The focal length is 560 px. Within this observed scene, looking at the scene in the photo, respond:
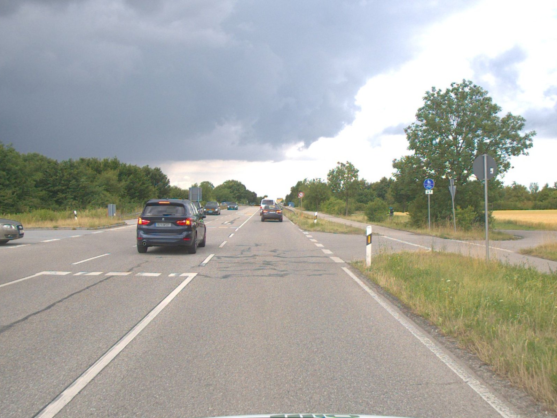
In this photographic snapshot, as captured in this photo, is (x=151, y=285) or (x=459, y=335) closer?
(x=459, y=335)

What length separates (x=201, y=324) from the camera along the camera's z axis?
7.33 metres

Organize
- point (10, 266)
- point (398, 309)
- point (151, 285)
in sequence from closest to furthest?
1. point (398, 309)
2. point (151, 285)
3. point (10, 266)

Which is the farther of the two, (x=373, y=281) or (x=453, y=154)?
(x=453, y=154)

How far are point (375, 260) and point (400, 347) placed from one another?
26.3 feet

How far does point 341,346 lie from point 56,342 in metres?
3.19

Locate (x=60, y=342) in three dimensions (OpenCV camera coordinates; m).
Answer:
(-2.42, 1.41, 6.29)

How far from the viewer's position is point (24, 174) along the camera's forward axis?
177 feet

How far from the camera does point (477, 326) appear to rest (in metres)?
6.55

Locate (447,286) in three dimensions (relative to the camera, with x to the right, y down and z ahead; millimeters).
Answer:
(2631, 1146, 8720)

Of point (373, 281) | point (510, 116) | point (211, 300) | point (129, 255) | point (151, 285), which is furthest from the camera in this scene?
point (510, 116)

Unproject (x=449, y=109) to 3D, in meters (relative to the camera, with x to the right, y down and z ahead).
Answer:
(11.21, -6.20, 36.74)

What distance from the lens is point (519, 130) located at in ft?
107

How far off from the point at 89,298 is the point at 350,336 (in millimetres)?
4640

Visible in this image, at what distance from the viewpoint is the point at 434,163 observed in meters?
32.4

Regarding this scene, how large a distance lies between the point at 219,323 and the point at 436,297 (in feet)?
11.0

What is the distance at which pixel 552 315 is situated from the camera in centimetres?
647

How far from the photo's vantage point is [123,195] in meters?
71.8

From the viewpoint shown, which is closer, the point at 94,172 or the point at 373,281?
the point at 373,281

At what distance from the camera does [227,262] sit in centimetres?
1494

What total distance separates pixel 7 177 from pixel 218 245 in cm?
3789

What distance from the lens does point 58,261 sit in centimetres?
1482

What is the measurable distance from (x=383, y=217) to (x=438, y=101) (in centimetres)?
1704
